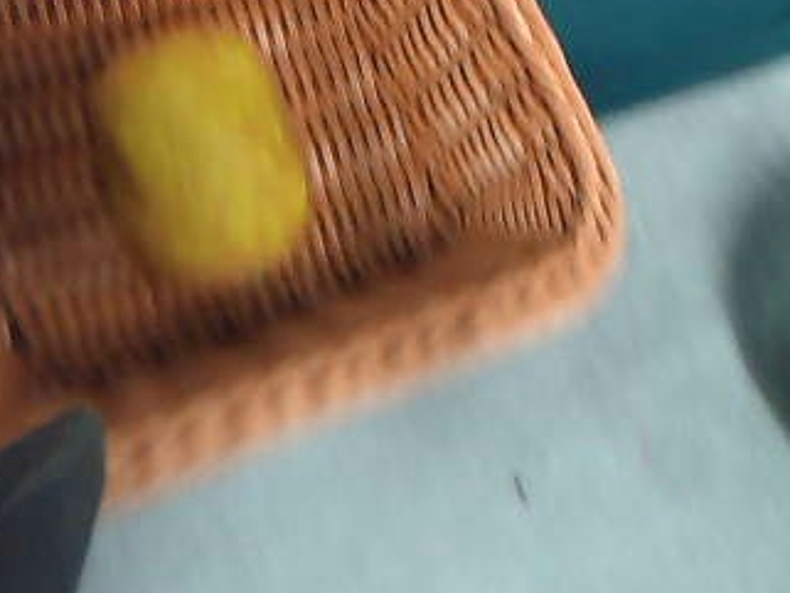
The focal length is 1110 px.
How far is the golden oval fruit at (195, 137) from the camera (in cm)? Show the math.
True size: about 6.9 cm
Edges: (159, 37), (248, 282)
Apparent size = sqrt((248 - 159)^2 + (282 - 37)^2) = 261 px
Depth = focal length * true size / apparent size = 1110 * 6.9 / 261 = 29.3 cm
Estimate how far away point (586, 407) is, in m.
0.352
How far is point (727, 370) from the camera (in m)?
0.370
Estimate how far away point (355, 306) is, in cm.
31.4
